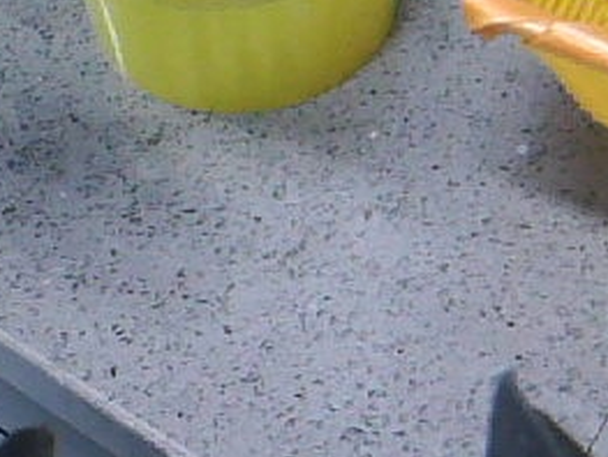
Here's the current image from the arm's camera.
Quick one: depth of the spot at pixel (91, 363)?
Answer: 0.33 metres
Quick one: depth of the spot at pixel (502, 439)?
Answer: 0.11 metres
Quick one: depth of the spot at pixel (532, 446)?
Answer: 0.10 metres
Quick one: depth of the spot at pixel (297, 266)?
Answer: 0.34 metres
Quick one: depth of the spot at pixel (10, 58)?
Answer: 0.40 metres
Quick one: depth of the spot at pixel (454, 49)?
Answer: 0.39 metres
